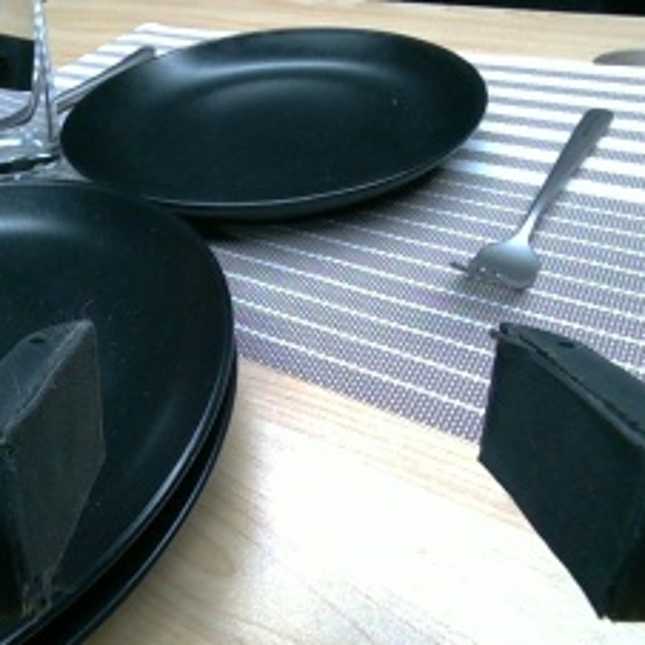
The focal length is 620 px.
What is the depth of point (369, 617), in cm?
14.9
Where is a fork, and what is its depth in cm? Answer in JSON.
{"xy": [506, 263], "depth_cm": 23.2}
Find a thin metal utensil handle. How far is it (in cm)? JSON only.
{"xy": [589, 132], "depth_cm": 29.8}
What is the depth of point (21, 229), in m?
0.252
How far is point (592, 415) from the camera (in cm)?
7.6
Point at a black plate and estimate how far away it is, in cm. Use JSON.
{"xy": [275, 124], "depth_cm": 33.5}
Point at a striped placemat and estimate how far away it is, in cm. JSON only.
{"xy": [361, 318], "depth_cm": 22.5}
